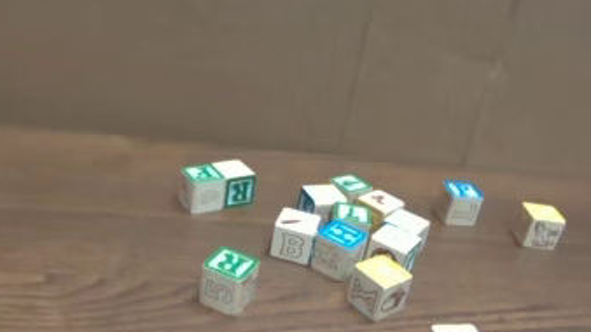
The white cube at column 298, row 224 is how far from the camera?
16.9 inches
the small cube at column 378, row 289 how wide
1.7 inches
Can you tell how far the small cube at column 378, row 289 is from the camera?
15.0 inches
